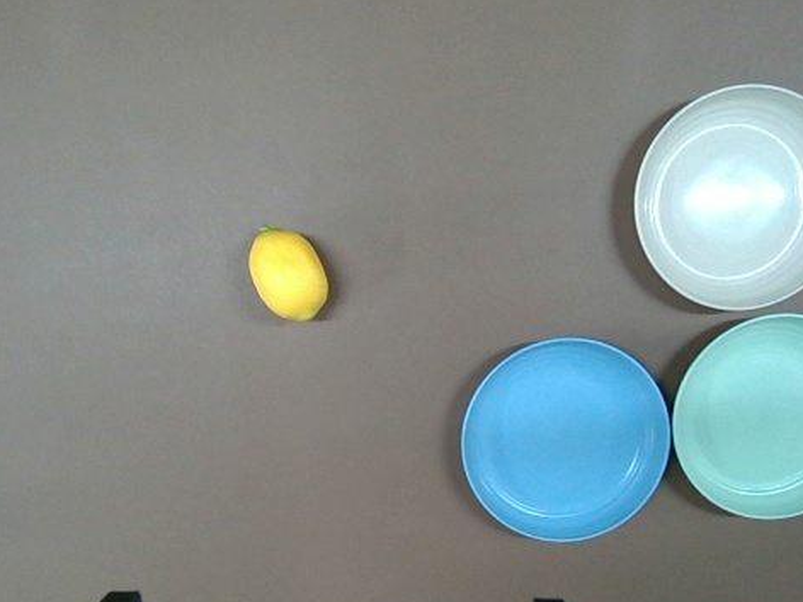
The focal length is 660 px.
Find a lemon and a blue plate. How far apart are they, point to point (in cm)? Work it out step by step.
Lemon: at (284, 264), depth ≈ 56.8 cm
Blue plate: at (565, 432), depth ≈ 63.8 cm
Offset in the image plane ≈ 30.2 cm
Depth offset = 63.8 - 56.8 = 7.0 cm
Total distance = √(offset in the image plane² + depth offset²) = √(30.2² + 7.0²) = 31.0 cm
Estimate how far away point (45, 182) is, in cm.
61.9
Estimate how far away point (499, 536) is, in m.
0.66
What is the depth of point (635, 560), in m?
0.66
